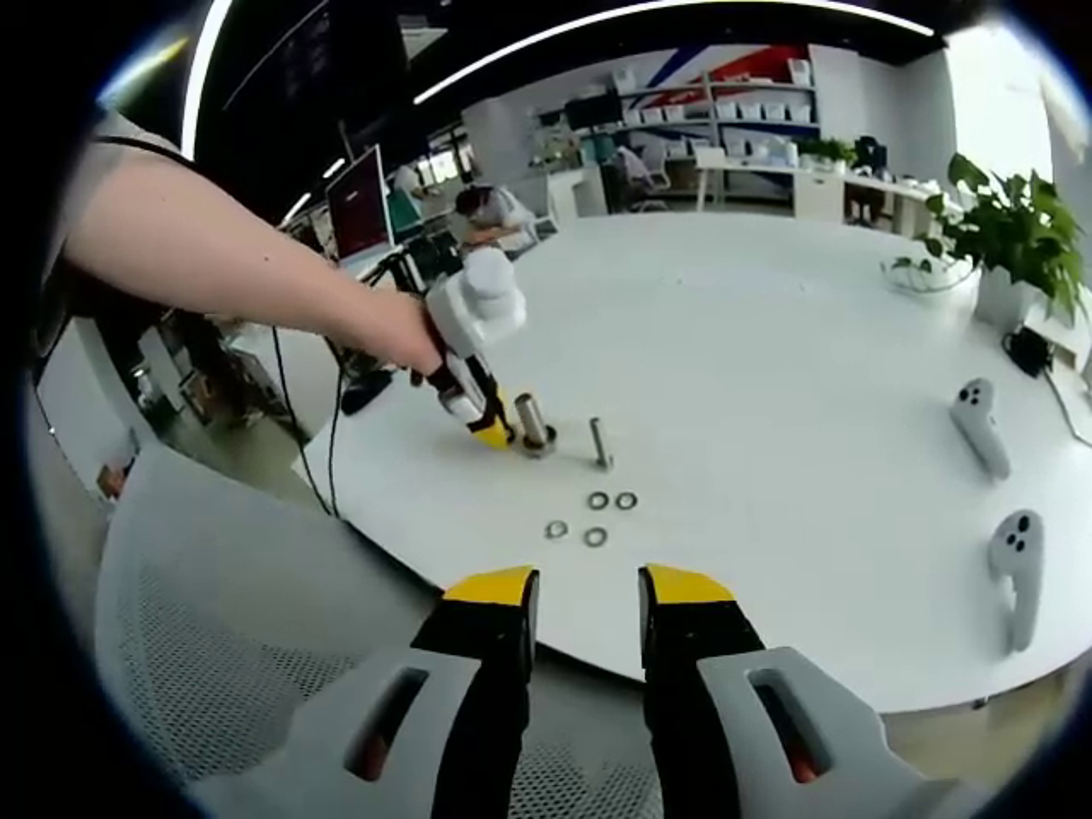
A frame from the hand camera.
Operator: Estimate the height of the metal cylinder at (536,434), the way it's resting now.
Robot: about 6.6 centimetres
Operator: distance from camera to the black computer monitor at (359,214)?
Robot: about 66.8 centimetres
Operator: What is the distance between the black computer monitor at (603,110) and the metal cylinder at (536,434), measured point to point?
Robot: about 417.6 centimetres
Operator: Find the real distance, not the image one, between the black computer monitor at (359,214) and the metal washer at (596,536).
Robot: about 87.9 centimetres
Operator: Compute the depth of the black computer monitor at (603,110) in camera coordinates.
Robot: about 290.7 centimetres
